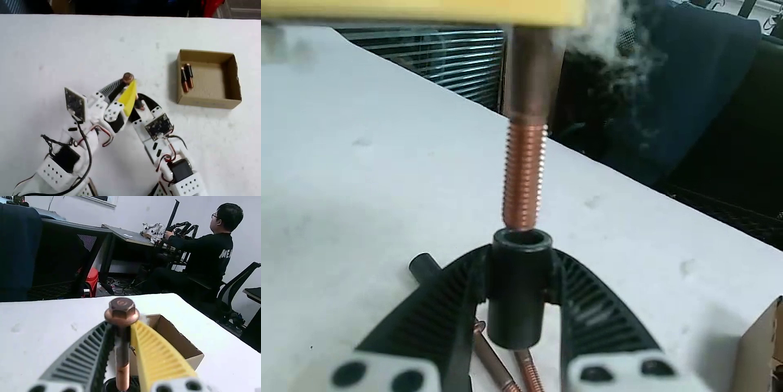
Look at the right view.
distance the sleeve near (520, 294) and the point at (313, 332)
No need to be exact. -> Around 6 inches
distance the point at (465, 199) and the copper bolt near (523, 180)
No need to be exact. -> Around 9 inches
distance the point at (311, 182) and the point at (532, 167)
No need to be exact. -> Around 11 inches
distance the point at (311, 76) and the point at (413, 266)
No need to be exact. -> Around 15 inches
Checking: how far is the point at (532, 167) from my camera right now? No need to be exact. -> Around 4 inches
